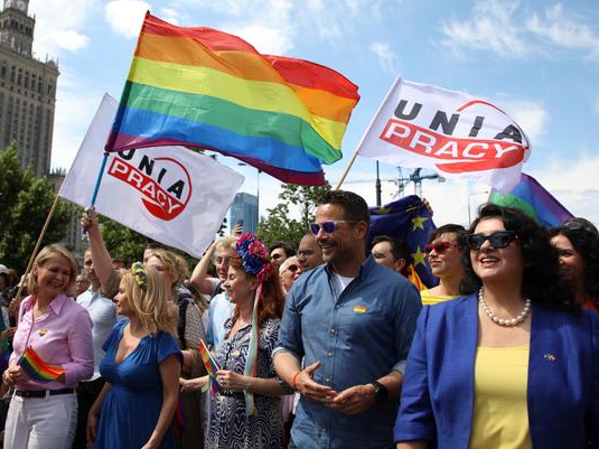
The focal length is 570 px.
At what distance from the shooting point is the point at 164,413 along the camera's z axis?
3.86m

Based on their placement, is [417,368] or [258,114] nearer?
[417,368]

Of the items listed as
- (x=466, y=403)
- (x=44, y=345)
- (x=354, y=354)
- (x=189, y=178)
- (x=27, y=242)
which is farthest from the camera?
(x=27, y=242)

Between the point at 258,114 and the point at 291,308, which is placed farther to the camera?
the point at 258,114

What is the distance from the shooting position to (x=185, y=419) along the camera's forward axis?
4.76 metres

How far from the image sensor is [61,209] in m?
33.7

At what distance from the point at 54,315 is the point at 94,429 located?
0.97 metres

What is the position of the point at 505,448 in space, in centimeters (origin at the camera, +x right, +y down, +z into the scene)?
(79, 86, 222)

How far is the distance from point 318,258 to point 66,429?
237cm

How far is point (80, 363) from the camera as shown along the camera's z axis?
4285 mm

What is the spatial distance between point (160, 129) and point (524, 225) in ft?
12.2

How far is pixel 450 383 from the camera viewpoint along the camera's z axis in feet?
7.68

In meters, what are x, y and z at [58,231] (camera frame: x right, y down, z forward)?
(-14.71, 0.41, 34.00)

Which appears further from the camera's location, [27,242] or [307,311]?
[27,242]

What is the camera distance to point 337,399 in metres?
2.74

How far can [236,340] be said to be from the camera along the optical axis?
395 cm

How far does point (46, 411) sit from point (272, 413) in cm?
171

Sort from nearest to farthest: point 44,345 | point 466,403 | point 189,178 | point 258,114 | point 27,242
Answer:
point 466,403
point 44,345
point 258,114
point 189,178
point 27,242

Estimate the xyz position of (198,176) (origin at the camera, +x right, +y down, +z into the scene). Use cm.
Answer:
(-124, -59, 693)

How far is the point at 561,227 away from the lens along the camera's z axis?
3884mm

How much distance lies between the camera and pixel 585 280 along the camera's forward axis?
3693mm

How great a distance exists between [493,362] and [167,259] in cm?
337

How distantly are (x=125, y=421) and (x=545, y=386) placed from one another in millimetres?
2825
